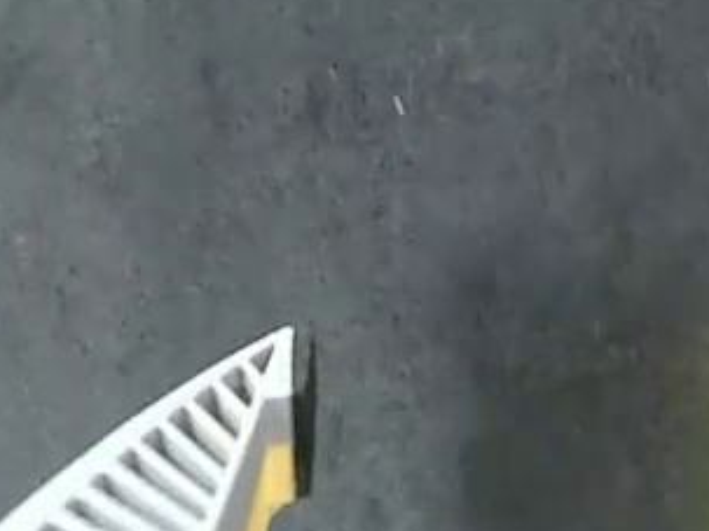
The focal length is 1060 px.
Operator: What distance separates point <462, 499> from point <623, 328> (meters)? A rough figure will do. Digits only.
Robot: 0.03
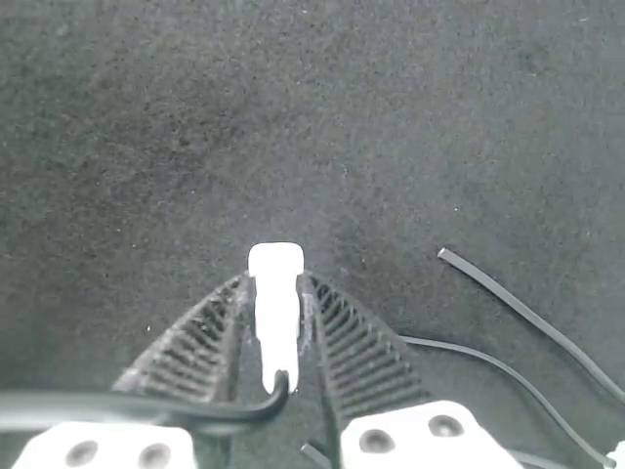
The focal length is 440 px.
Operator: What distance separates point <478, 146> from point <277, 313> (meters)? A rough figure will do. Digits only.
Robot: 0.12
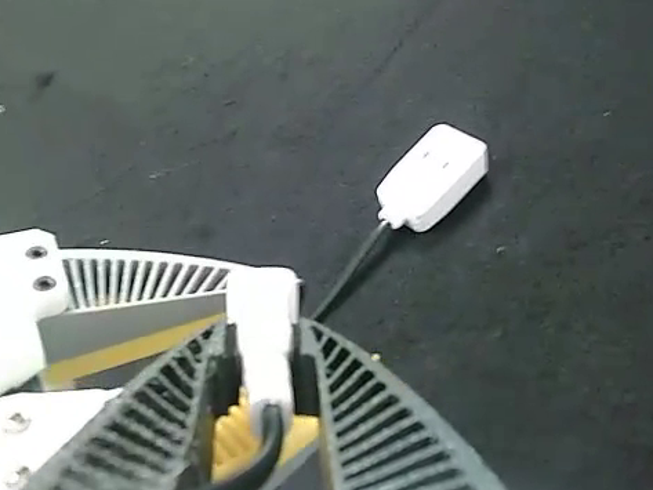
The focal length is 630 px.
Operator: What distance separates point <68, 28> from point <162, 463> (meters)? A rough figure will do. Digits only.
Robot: 0.41
